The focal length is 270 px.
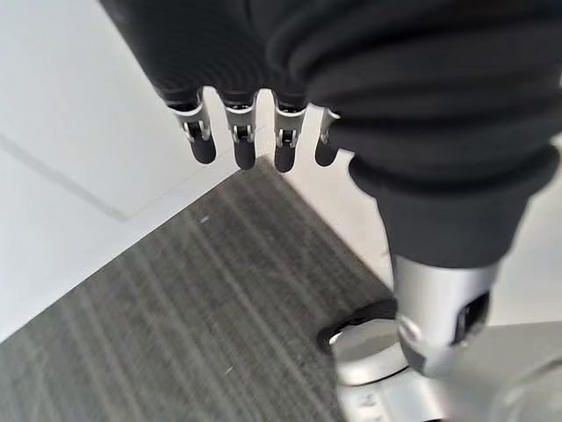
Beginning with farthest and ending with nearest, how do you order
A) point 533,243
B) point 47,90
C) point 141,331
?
point 141,331
point 47,90
point 533,243

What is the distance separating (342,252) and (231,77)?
0.600m

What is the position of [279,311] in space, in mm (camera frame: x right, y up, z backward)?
(-20, -193, -618)

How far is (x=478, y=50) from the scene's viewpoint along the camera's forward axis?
1.66 inches

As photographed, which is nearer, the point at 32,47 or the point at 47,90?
the point at 32,47

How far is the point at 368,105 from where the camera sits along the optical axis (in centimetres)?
5.7

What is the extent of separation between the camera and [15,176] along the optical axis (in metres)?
0.418

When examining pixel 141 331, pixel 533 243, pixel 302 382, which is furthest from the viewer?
pixel 141 331

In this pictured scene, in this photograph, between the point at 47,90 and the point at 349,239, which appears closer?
the point at 47,90

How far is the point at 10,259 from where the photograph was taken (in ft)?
1.717

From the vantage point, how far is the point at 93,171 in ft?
1.621

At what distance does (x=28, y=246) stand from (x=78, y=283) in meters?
0.201

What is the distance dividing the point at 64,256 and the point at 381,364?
675 mm

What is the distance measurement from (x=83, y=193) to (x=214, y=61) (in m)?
0.576

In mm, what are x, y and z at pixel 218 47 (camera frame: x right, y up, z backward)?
(-17, 42, -65)

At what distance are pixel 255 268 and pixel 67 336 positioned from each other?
481mm

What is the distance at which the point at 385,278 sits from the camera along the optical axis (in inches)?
23.26

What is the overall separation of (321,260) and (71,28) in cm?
57.1

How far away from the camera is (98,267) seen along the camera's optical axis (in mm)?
699

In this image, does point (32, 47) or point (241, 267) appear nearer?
point (32, 47)

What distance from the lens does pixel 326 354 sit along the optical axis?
0.579m

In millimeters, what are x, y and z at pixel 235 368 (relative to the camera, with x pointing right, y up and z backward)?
(-114, -306, -589)

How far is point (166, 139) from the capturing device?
537mm
